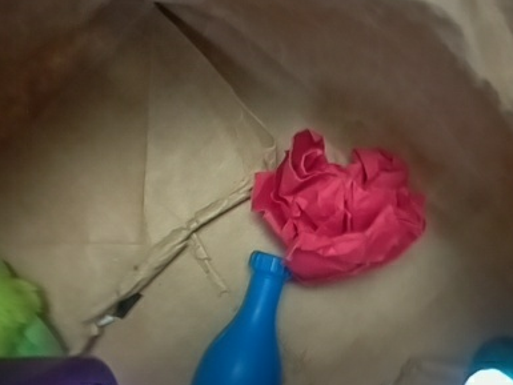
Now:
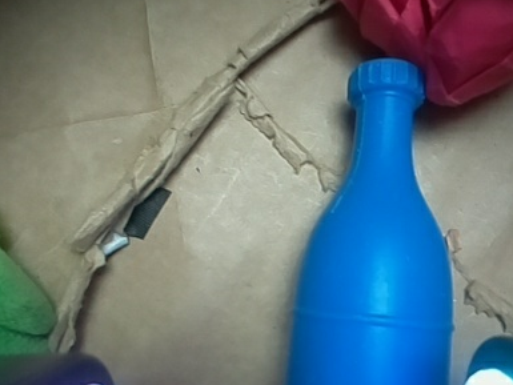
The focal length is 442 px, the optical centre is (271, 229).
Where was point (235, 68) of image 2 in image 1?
[189, 229]
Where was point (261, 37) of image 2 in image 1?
[210, 210]
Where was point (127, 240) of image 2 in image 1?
[113, 318]
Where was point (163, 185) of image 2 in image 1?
[138, 292]
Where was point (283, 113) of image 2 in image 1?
[216, 258]
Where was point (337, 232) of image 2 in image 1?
[219, 352]
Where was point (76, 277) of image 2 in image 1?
[81, 339]
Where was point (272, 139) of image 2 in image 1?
[207, 273]
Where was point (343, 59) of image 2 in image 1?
[261, 227]
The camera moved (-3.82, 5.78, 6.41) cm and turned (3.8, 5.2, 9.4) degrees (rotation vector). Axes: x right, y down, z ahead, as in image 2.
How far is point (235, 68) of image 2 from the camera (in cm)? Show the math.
Same point in image 1: (189, 229)
Lens distortion: small
Corrected for the turn = (189, 229) rotated by (-3.8, -5.2, -9.4) degrees = (150, 276)
Disparity in y = 276 - 68 = 208 px
Pixels from centre = 276 - 229 = 47 px
Depth = (focal length × move down - pixels from centre × move ahead) / disparity = (442 × 5.78 - 47 × 6.41) / 208 = (2554.76 - 301.27) / 208 = 2253.49 / 208 = 10.8 cm
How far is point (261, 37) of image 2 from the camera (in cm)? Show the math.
Same point in image 1: (210, 210)
Lens distortion: small
Corrected for the turn = (210, 210) rotated by (-3.8, -5.2, -9.4) degrees = (169, 253)
Disparity in y = 253 - 37 = 216 px
Pixels from centre = 253 - 229 = 24 px
Depth = (focal length × move down - pixels from centre × move ahead) / disparity = (442 × 5.78 - 24 × 6.41) / 216 = (2554.76 - 153.84) / 216 = 2400.92 / 216 = 11.1 cm
